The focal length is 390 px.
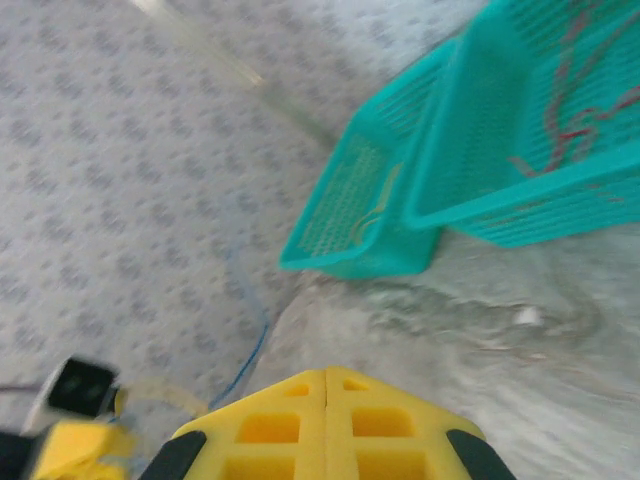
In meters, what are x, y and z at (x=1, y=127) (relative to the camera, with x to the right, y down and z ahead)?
(-0.537, -0.190, 0.649)

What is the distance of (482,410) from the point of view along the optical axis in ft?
1.044

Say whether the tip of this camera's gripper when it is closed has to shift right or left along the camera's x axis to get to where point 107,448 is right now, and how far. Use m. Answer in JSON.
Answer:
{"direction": "left", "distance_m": 0.124}

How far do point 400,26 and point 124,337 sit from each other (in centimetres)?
70.4

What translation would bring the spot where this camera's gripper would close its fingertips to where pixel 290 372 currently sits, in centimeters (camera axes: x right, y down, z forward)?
(-5.0, 17.4, 52.5)

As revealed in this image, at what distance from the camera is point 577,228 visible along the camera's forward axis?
31.6cm

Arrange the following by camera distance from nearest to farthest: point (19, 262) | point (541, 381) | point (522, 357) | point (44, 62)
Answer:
point (541, 381) < point (522, 357) < point (19, 262) < point (44, 62)

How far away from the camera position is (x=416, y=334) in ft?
1.413

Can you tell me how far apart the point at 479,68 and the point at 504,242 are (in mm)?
241

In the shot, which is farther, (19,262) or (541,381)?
(19,262)

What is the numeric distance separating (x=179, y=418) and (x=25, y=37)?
736mm

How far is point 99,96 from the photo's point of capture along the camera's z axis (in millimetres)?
725

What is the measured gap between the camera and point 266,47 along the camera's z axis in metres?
0.772

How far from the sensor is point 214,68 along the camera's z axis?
83.7 centimetres

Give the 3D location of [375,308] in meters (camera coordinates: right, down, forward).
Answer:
(0.073, 0.091, 0.524)

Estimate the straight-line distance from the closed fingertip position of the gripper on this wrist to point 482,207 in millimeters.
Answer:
234

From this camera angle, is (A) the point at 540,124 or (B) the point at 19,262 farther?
(B) the point at 19,262

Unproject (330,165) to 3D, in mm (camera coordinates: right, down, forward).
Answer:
(16, -131, 682)

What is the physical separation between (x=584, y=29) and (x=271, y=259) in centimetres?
64.3

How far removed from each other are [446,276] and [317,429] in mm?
403

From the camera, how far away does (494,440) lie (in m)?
0.297

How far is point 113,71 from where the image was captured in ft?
2.431

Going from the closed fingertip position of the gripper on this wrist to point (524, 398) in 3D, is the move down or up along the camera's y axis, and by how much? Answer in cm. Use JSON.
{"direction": "down", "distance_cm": 8.5}

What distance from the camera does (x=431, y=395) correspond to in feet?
1.211

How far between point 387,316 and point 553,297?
208mm

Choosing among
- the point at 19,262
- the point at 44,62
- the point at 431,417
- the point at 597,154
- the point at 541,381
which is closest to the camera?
the point at 431,417

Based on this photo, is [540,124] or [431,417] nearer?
[431,417]
